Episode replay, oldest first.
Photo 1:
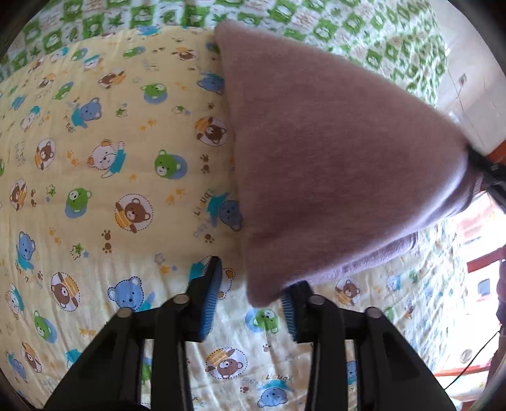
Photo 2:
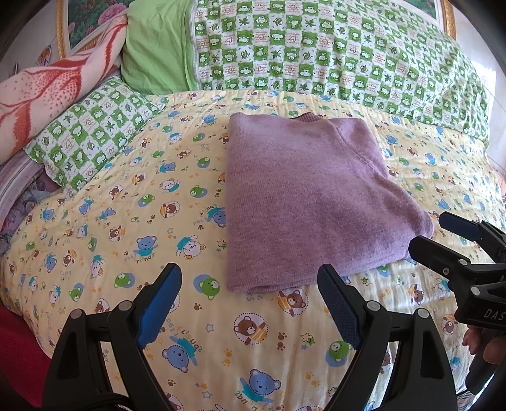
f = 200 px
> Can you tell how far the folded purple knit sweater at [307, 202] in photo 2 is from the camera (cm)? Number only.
17.9
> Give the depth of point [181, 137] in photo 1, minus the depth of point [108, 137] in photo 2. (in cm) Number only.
-14.6
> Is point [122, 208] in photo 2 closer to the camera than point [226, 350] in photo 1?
No
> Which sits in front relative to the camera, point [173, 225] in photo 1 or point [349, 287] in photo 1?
point [173, 225] in photo 1
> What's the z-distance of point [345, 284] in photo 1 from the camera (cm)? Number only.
21.2
